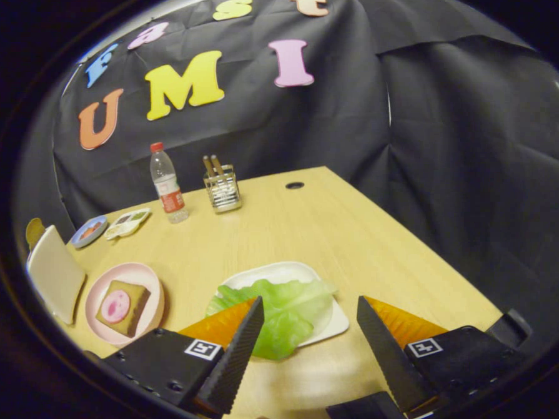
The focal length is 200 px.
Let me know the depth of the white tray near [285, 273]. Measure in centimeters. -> 27.0 centimeters
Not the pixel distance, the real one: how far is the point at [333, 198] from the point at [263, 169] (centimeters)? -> 45.6 centimeters
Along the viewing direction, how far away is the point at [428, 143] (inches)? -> 21.2 inches
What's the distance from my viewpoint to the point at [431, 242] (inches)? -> 25.0 inches
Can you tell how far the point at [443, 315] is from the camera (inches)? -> 5.4 inches
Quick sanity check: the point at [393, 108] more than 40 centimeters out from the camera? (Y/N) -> Y
